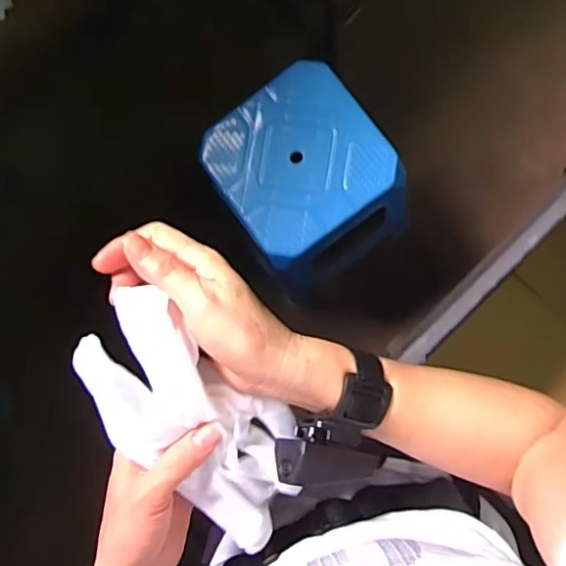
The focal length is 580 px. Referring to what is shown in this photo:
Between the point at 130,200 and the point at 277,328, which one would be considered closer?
the point at 277,328

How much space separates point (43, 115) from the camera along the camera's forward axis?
58.50 inches

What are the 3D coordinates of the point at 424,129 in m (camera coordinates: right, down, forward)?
(0.316, -0.342, 1.297)

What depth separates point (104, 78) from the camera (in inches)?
58.84

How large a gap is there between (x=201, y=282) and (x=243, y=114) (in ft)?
2.44

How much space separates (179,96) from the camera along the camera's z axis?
1484mm

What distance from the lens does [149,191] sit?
158.4 centimetres

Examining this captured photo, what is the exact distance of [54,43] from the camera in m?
1.40

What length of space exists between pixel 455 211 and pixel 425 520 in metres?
0.93

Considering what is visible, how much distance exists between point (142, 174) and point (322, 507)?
4.176 ft

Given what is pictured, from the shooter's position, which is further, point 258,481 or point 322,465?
point 322,465

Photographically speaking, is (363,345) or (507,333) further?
(363,345)

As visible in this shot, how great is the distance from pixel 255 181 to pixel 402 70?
22.86 inches

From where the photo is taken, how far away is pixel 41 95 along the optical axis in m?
1.46

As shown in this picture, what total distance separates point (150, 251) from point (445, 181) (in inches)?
40.44

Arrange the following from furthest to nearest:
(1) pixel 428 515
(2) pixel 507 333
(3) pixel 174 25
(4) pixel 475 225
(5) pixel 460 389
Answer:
1. (3) pixel 174 25
2. (4) pixel 475 225
3. (2) pixel 507 333
4. (1) pixel 428 515
5. (5) pixel 460 389

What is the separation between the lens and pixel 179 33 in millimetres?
1414

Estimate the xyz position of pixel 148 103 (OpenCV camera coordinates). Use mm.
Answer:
(-350, -467, 1499)

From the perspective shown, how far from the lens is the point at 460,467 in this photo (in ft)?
1.31

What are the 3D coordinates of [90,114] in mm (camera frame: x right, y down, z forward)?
(-511, -448, 1528)

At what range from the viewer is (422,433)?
0.39 meters

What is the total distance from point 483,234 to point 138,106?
92.2 centimetres

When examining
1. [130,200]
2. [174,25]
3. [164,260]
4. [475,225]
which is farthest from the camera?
[130,200]
